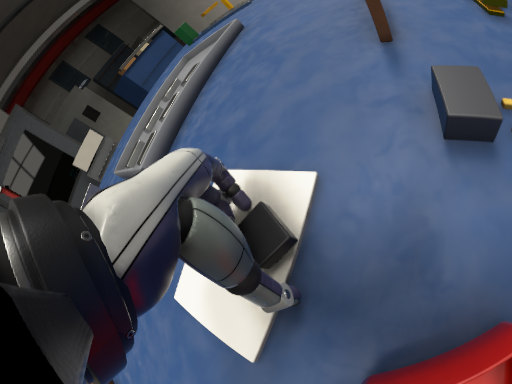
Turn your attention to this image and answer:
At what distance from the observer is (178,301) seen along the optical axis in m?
0.204

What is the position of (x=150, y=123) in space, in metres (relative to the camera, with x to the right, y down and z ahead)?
(-0.326, -0.212, 0.556)

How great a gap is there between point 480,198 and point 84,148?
3575mm

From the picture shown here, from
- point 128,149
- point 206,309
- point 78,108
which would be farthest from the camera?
point 78,108

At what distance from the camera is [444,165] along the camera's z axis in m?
0.106

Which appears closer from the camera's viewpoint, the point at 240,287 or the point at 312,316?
the point at 240,287

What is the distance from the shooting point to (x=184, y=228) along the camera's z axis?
78 mm

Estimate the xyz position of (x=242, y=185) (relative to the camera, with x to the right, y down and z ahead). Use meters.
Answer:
(-0.014, -0.007, 0.213)

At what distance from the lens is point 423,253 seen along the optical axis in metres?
0.098

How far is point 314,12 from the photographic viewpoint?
1.032ft

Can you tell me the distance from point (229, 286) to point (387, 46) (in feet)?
0.973

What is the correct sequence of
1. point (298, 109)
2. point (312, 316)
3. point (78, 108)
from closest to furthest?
point (312, 316) → point (298, 109) → point (78, 108)

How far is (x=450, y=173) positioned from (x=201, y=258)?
6.66 inches

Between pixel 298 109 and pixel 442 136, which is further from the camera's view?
pixel 298 109

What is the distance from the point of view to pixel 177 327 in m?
0.200

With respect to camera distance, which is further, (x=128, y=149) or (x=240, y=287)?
(x=128, y=149)

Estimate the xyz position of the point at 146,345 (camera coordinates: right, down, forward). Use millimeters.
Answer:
(-167, 234, 221)

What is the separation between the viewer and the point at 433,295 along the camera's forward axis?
83mm

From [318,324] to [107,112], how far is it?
721.5cm

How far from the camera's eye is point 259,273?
0.103m

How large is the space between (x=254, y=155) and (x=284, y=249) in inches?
4.84

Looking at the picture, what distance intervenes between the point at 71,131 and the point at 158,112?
638.0 cm

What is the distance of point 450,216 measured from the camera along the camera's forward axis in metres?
0.093
